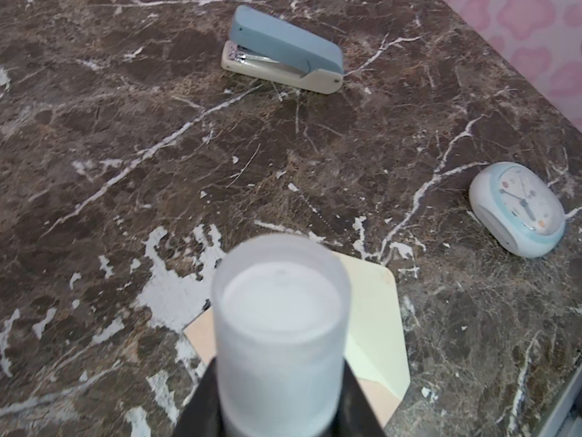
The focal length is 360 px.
To move the white clock toward the middle of the image, do I slide it left or right?
Left.
If you stuck a marker halfway between the blue stapler and the white clock, which side of the marker would the white clock be on, left or right?
Right.
